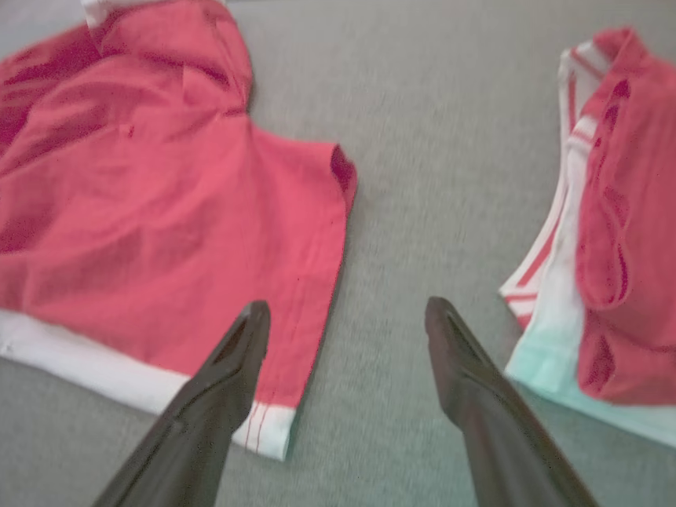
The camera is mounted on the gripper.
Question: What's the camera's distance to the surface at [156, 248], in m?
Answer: The camera is 0.203 m from the surface at [156, 248].

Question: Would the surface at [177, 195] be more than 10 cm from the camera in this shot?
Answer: yep

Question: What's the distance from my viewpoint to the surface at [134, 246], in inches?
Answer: Approximately 8.0 in.

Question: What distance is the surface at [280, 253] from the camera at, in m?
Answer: It's 0.196 m away.

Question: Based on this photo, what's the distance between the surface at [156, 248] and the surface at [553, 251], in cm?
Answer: approx 18.9 cm

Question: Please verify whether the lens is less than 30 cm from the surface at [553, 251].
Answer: yep

